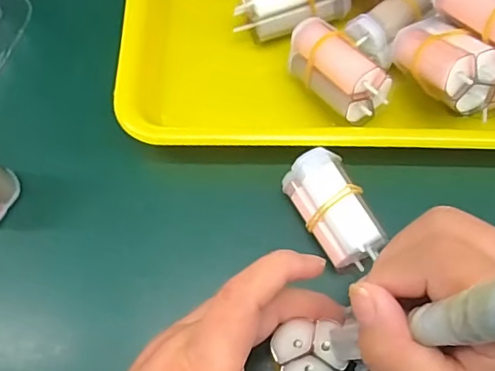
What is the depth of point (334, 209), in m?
0.278
